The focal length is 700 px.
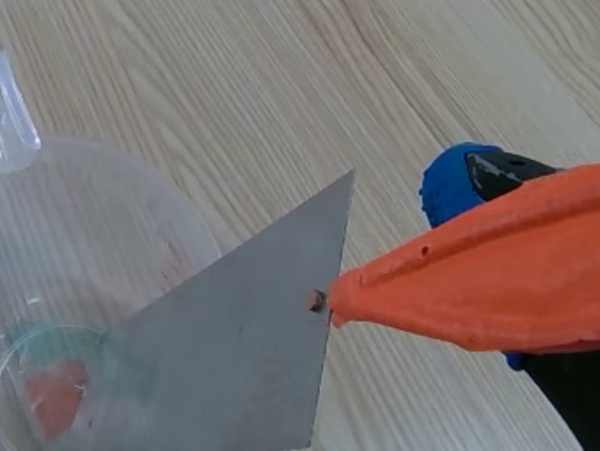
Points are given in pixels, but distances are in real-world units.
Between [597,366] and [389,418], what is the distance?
0.160 m

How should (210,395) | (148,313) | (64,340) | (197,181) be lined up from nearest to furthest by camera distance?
(210,395), (148,313), (64,340), (197,181)

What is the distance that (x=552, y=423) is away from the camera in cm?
25.2

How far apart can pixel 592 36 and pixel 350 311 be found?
28.6 centimetres

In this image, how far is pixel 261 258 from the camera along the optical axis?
13.0cm

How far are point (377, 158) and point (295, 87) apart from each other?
4.6cm

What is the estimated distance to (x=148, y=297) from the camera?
0.246m

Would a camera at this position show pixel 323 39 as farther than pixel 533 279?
Yes

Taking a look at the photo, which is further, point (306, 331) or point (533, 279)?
point (306, 331)

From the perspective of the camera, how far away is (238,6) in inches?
12.04

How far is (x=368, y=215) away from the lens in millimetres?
273

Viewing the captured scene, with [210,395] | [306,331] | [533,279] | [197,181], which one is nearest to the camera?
[533,279]

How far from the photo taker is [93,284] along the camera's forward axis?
0.800 ft

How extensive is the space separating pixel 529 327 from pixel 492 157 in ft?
0.120

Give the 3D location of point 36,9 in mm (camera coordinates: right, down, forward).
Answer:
(-116, -95, 288)

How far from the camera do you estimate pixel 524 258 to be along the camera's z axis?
80 mm

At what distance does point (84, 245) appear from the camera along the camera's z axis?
0.249 meters

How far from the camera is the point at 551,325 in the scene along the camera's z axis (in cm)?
7.5

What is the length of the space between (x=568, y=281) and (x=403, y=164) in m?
0.212

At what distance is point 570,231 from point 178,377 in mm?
99

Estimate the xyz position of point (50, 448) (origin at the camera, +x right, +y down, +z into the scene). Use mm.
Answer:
(-79, 71, 220)

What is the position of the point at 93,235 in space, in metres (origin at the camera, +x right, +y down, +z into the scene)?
(-0.077, 0.004, 0.252)

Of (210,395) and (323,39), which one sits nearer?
(210,395)
